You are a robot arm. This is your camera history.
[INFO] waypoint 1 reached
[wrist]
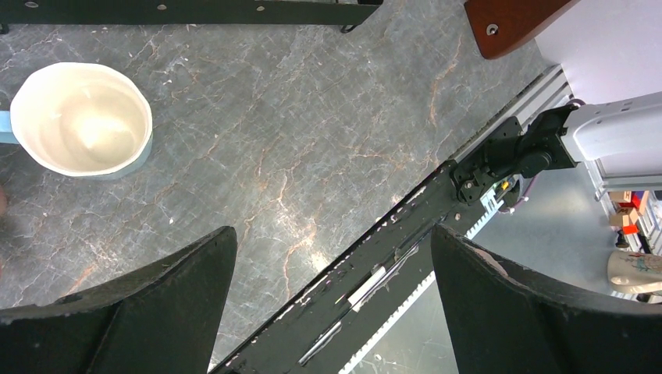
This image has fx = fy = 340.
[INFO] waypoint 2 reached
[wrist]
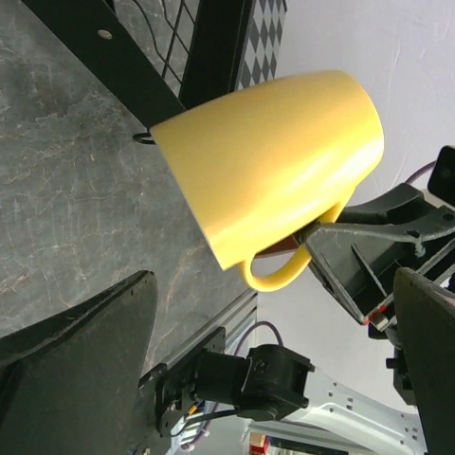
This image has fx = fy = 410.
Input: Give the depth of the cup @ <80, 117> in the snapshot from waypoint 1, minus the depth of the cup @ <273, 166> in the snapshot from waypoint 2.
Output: 12.8 cm
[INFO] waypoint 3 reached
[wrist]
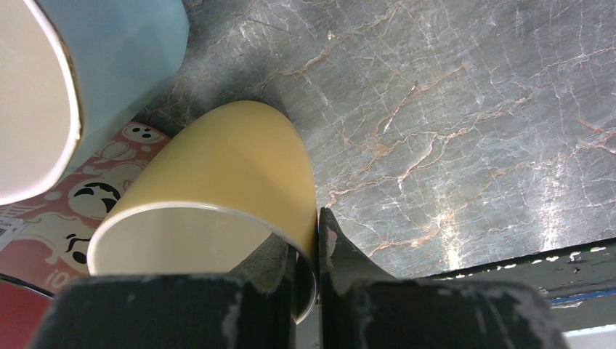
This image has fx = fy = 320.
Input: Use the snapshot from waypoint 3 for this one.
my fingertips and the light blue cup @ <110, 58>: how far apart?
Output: roughly 9.8 cm
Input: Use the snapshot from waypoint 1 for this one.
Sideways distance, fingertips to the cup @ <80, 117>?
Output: left 23.4 cm
